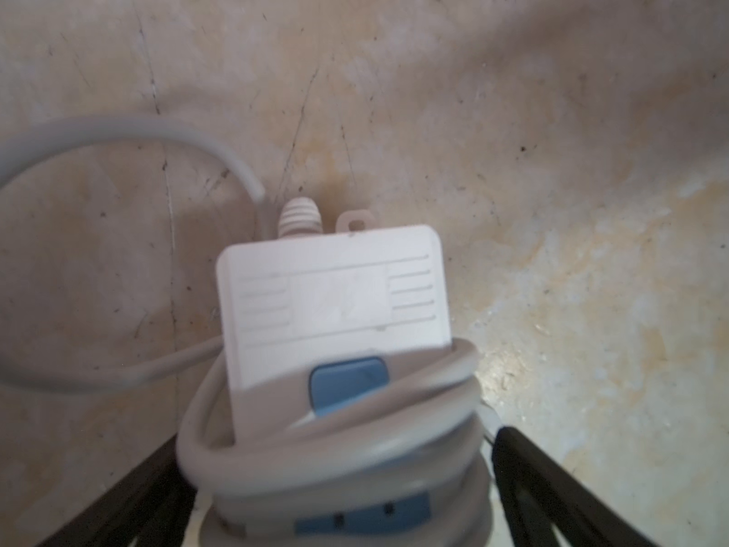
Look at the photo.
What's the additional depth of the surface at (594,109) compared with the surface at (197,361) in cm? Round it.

3cm

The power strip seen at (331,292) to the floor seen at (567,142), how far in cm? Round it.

14cm

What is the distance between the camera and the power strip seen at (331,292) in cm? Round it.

7cm

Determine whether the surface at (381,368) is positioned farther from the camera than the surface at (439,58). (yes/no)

no

